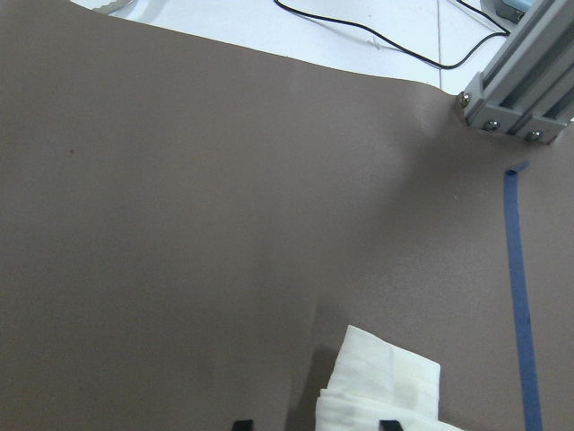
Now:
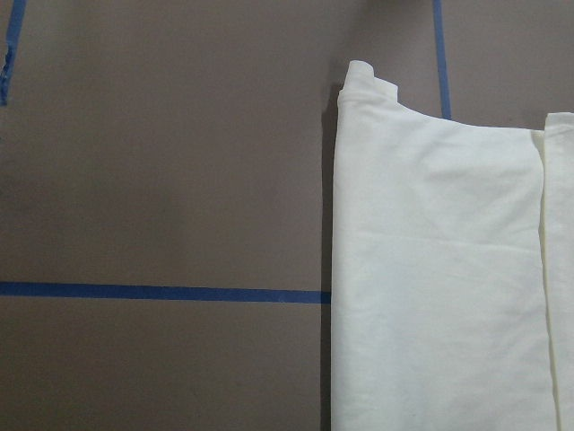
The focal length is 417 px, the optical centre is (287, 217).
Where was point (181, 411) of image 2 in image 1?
out of view
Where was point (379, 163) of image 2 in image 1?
out of view
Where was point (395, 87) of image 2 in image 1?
[435, 367]
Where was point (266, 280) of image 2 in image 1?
out of view
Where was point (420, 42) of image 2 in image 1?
[482, 274]
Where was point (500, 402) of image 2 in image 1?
out of view
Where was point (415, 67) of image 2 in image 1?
[473, 322]
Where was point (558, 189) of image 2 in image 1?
out of view
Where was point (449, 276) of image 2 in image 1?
out of view
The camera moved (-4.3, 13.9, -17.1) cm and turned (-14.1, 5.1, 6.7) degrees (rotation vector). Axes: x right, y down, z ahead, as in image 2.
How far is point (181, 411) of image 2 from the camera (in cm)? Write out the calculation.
Match in image 1: out of view, so can't triangulate
Depth by eye ≈ 30.2 cm
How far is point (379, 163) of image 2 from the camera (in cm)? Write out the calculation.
Match in image 1: out of view, so can't triangulate
Depth by eye ≈ 38.3 cm
